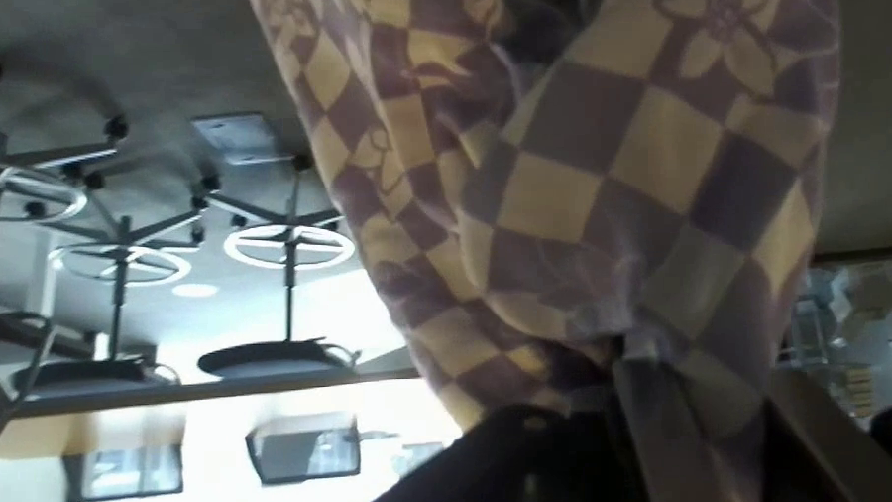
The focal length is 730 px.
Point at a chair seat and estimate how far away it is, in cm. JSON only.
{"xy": [279, 356], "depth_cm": 265.2}
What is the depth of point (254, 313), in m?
4.670
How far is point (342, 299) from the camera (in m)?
4.471
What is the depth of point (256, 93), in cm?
249.5
